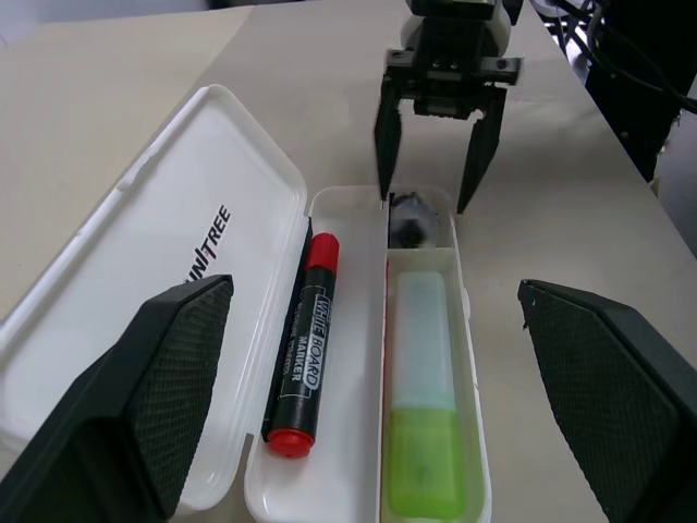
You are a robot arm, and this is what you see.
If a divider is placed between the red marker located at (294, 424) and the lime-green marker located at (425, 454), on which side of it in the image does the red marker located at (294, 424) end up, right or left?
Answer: left
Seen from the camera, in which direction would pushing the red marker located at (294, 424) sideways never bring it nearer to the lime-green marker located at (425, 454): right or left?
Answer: left
